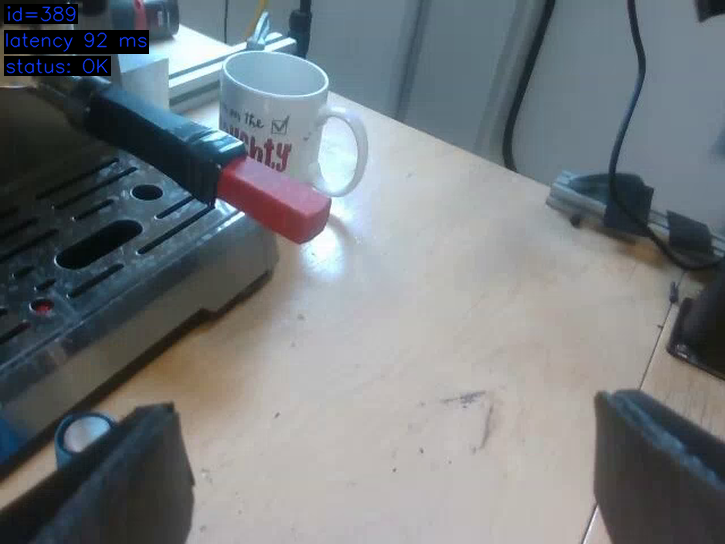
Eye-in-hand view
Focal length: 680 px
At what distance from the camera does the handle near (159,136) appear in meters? 0.312
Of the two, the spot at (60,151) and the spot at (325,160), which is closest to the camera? spot at (60,151)
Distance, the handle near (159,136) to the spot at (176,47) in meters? 0.491
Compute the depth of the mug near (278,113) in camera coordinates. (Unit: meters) 0.503
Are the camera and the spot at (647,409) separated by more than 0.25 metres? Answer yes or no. no
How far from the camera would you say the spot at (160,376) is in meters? 0.399
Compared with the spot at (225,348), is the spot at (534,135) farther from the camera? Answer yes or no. yes
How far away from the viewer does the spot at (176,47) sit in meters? 0.748
